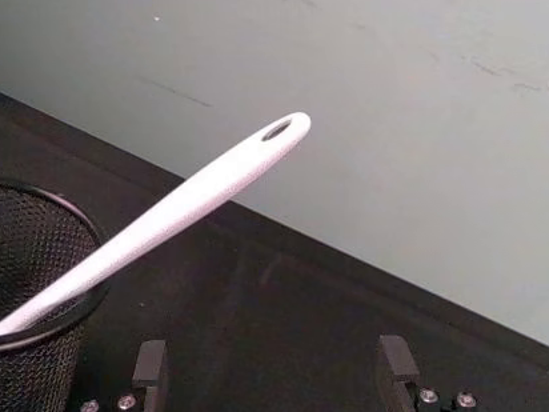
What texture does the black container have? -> wire mesh
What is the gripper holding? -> nothing
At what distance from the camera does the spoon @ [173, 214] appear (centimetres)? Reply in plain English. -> The spoon @ [173, 214] lies at roughly 16.6 centimeters from the camera.
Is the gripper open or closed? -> open
